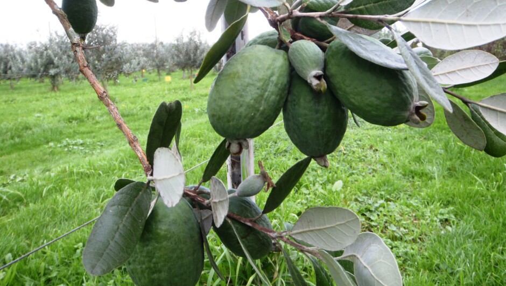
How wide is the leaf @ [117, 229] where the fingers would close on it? roughly 1.1 inches
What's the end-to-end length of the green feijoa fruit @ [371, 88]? roughly 2.6 inches
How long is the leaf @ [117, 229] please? roughly 2.6 inches
